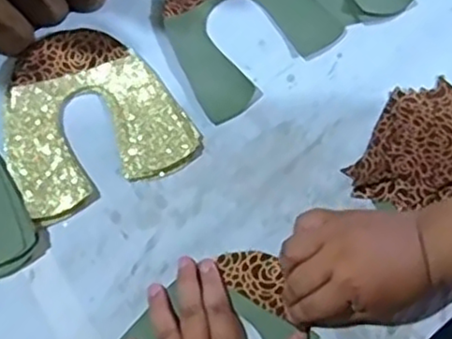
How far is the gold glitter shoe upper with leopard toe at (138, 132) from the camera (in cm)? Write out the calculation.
Endpoints: (10, 173), (176, 100)
Real span ≈ 16.8 cm
Span in pixels = √((176 - 10)² + (173 - 100)²) = 181 px
Focal length ≈ 670 px
Distance from the camera = focal length × real span / span in pixels = 670 × 16.8 / 181 = 62.2 cm
